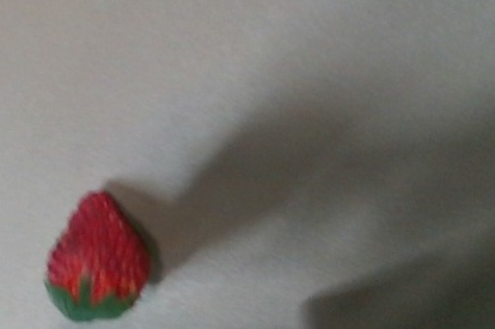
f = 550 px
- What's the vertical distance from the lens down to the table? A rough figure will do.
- 13 cm
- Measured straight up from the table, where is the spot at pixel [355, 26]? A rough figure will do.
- 0 cm
